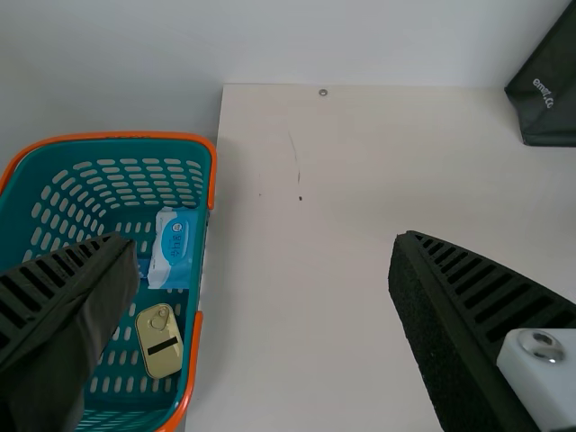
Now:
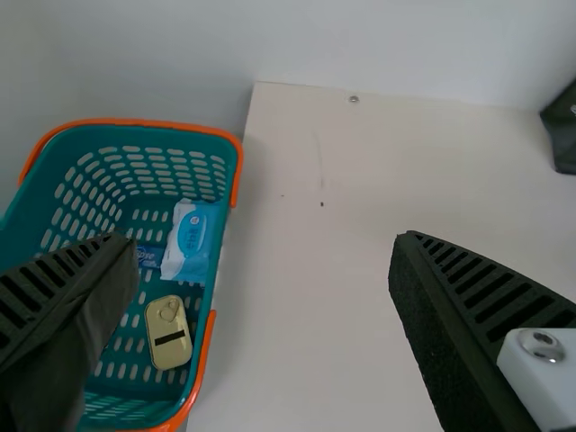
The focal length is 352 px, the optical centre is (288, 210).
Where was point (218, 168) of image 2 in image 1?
[195, 173]
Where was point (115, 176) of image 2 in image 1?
[93, 191]
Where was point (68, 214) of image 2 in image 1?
[48, 233]
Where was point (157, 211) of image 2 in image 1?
[139, 223]
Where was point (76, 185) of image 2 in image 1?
[53, 204]
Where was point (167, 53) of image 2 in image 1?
[133, 63]
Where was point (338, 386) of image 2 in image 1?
[331, 375]
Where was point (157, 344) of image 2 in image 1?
[150, 353]
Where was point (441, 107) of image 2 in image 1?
[409, 92]
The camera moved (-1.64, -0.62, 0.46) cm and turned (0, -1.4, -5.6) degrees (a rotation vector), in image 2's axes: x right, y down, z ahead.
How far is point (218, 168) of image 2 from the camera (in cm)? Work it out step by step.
Match in image 1: (195, 173)
Lens distortion: small
With the camera's turn undone = (195, 173) rotated by (0, 1.4, 5.6) degrees = (208, 165)
Parallax in x = 208 - 218 = -10 px
Pixels from centre = 208 - 288 = -80 px
Depth = (focal length × move right - pixels from centre × move ahead) / parallax = (352 × (-1.64) - (-80) × 0.46) / (-10) = (-577.28 - (-36.8)) / (-10) = -540.48 / (-10) = 54.0 cm
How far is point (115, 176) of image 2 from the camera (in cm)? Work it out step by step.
Match in image 1: (93, 191)
Lens distortion: small
With the camera's turn undone = (93, 191) rotated by (0, 1.4, 5.6) degrees = (107, 173)
Parallax in x = 107 - 115 = -8 px, too small to triangulate
Estimated depth ≈ 57.4 cm
